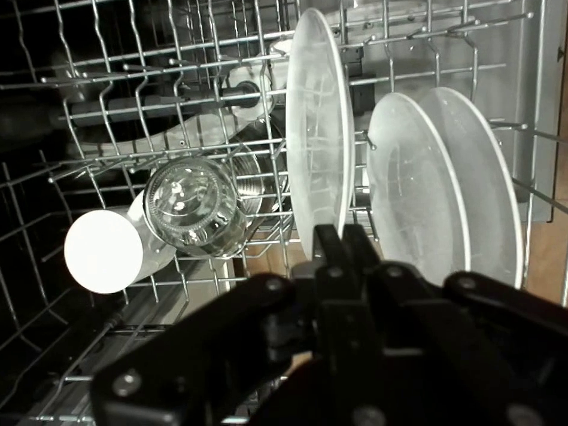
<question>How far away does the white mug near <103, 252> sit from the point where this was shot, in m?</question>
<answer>Roughly 0.414m.</answer>
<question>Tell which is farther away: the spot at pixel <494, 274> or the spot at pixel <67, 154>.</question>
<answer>The spot at pixel <67, 154> is the more distant one.</answer>
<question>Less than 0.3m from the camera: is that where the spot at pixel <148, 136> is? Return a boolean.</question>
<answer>false</answer>
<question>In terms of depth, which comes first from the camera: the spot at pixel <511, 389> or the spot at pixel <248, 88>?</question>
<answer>The spot at pixel <511, 389>, I think.</answer>
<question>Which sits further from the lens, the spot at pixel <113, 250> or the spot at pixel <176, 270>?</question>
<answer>The spot at pixel <176, 270>, I'd say.</answer>
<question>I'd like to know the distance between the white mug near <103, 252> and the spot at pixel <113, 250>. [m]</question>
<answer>My estimate is 0.011m.</answer>
